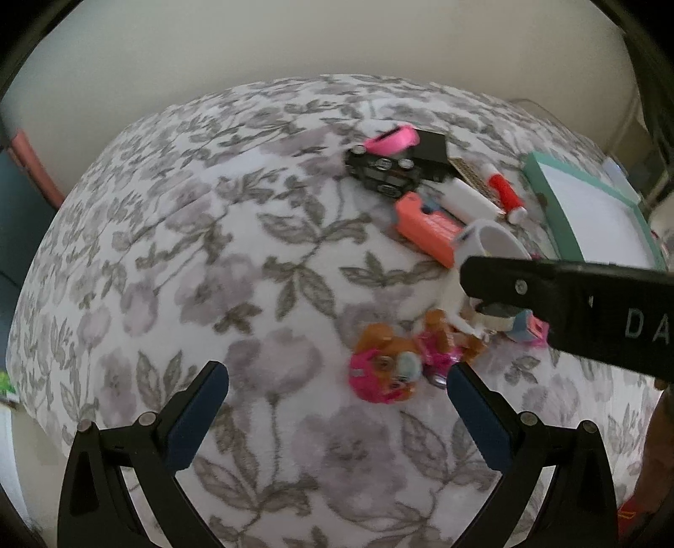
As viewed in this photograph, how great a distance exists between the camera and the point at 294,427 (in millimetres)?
140

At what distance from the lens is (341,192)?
222mm

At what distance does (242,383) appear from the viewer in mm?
153

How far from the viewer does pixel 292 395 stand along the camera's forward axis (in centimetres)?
14.9

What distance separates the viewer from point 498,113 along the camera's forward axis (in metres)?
0.307

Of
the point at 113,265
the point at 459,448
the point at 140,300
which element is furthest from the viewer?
the point at 113,265

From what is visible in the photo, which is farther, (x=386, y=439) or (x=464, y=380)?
(x=386, y=439)

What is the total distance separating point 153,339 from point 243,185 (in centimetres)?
16.6

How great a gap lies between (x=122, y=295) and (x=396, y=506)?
0.285 m

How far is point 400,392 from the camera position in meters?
0.126

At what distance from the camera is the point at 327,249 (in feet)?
0.639

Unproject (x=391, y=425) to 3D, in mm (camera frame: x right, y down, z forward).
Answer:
(34, 82, 138)

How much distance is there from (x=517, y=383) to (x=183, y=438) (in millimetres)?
195

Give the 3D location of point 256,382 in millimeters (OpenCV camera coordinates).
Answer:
(-51, 59, 153)

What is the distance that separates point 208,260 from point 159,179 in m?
0.191

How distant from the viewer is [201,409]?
0.079 m

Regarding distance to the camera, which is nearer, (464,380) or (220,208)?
(464,380)

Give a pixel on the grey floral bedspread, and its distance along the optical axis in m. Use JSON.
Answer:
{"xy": [211, 274], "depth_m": 0.191}
